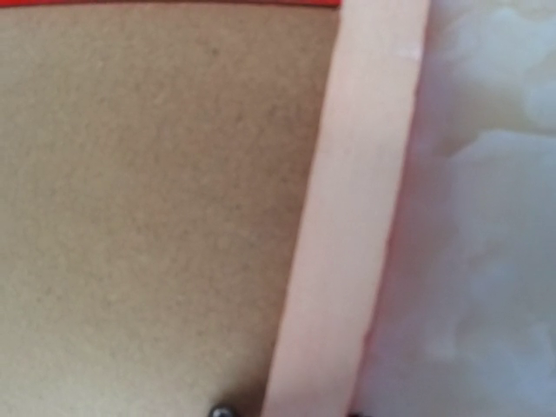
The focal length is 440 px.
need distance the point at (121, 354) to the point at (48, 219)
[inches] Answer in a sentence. The point at (121, 354) and the point at (48, 219) sit about 1.6 in from each other.
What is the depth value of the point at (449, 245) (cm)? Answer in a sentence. Looking through the camera, the point at (449, 245) is about 9.0 cm away.
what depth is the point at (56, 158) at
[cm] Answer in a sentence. Along the camera's viewing axis, the point at (56, 158) is 10.7 cm out.
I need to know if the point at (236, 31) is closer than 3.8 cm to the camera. no
